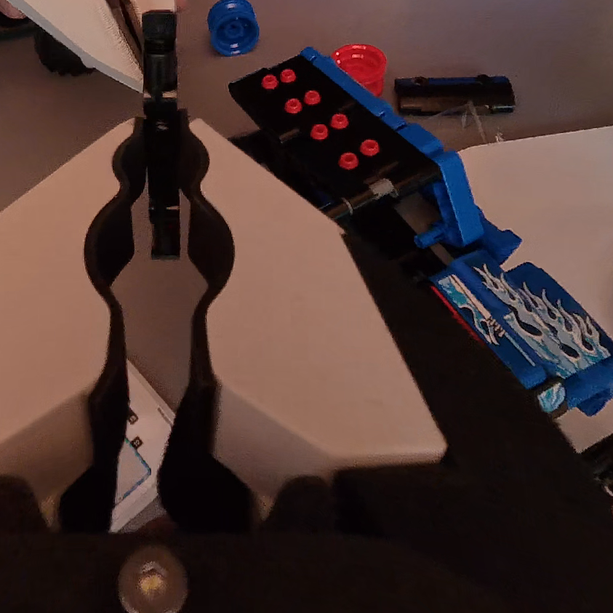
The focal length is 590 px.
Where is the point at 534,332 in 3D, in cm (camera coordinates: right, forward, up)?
(6.1, 19.3, -0.3)

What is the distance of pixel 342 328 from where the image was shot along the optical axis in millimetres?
85

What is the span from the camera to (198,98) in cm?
33.2

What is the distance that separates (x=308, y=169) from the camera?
19.5 cm

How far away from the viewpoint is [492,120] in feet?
1.075

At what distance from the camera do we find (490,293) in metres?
0.198

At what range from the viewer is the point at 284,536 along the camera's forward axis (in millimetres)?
60

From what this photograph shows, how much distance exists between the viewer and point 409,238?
0.214 meters

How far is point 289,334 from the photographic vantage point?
3.22 inches

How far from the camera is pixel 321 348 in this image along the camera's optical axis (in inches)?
3.20
